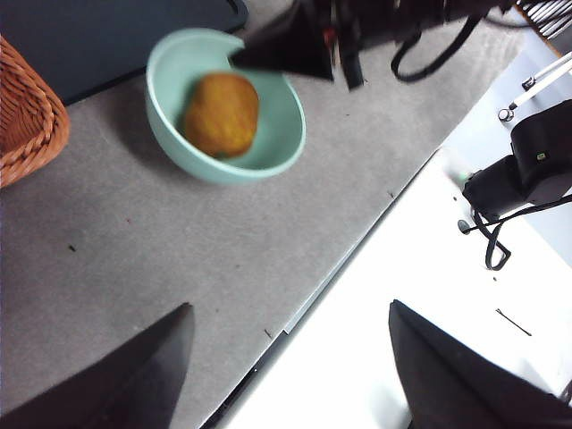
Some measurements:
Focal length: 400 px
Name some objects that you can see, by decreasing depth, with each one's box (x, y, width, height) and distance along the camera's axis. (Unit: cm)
1. black tray: [0, 0, 248, 104], 34.4 cm
2. orange round fruit: [184, 72, 75, 86], 32.4 cm
3. brown wicker basket: [0, 37, 70, 151], 25.4 cm

